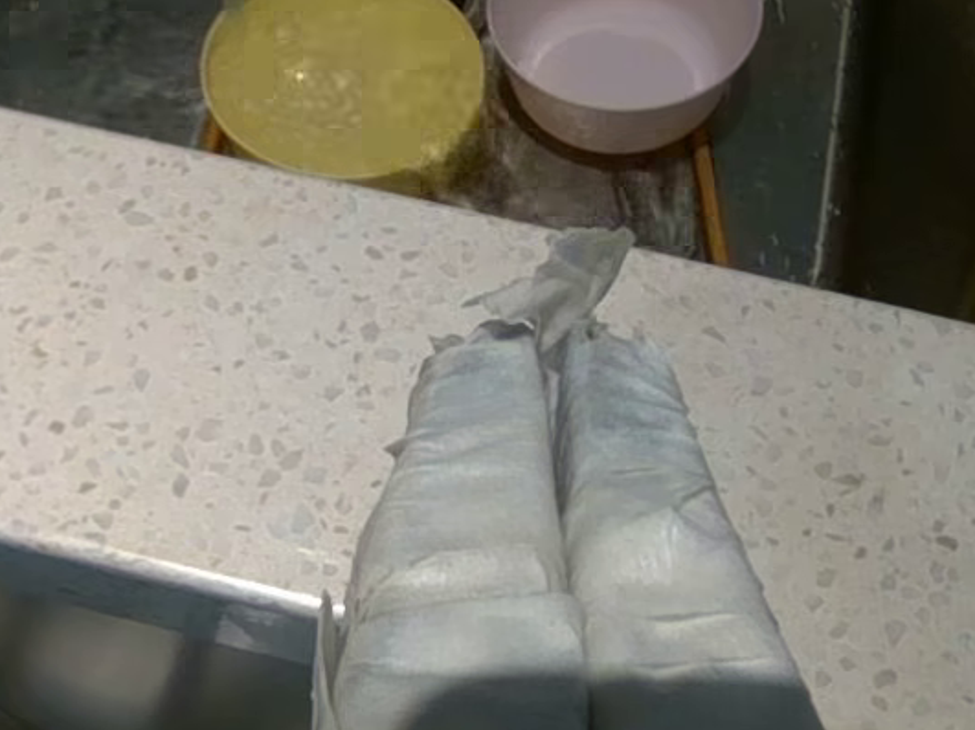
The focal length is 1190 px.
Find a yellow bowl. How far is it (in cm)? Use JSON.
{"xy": [342, 63], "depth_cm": 50.6}
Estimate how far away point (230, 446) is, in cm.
24.2
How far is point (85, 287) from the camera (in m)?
0.26
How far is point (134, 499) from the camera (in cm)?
23.8
